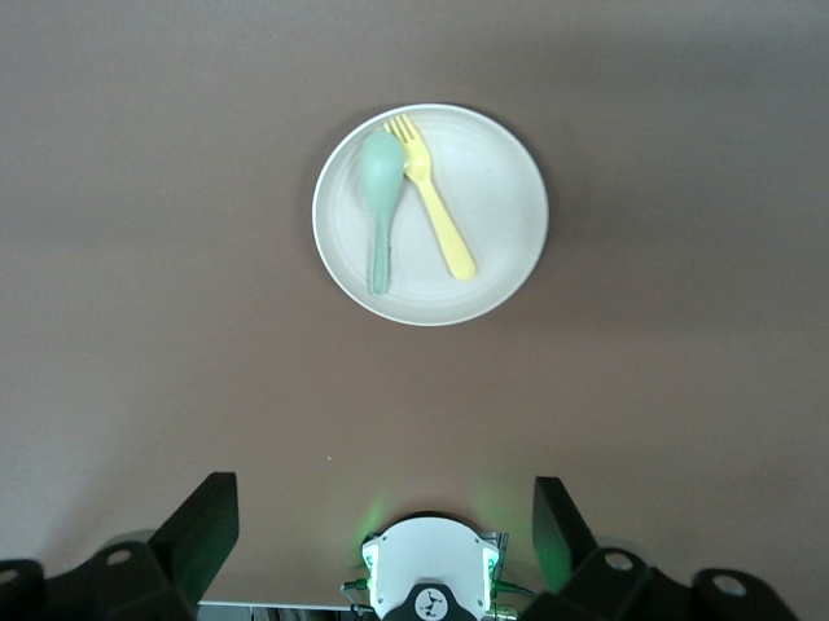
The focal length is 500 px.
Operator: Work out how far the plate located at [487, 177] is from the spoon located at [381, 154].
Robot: 9.3 cm
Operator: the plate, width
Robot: 20.3 cm
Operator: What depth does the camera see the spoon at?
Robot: 39.8 cm
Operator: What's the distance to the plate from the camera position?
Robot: 42.5 cm
